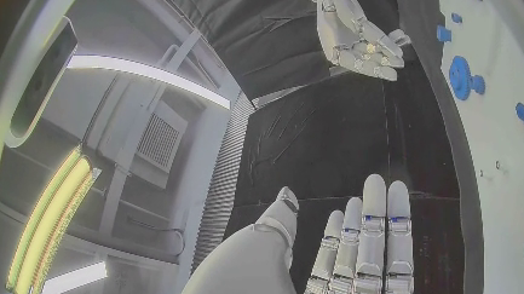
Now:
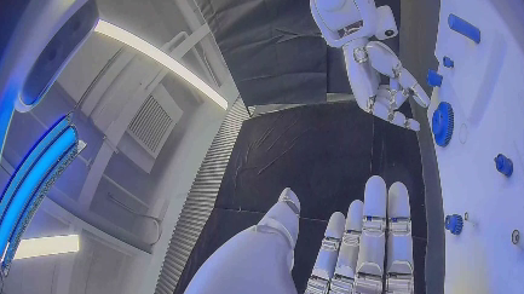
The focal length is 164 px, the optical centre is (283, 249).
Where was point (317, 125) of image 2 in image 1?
[325, 102]
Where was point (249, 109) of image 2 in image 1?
[253, 102]
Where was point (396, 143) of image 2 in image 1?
[408, 105]
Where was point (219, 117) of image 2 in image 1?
[224, 118]
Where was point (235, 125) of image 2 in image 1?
[241, 121]
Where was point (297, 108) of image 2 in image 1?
[301, 90]
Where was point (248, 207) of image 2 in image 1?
[268, 199]
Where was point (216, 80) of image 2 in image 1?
[214, 83]
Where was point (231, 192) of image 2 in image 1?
[249, 188]
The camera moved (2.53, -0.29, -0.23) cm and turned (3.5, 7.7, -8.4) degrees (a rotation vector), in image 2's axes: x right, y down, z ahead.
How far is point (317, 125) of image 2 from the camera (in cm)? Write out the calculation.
Same point in image 1: (325, 102)
Lens distortion: too large to triangulate
Depth by eye ≈ 96.1 cm
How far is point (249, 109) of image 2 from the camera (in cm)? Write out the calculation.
Same point in image 1: (253, 102)
Lens distortion: too large to triangulate
Depth by eye ≈ 142.1 cm
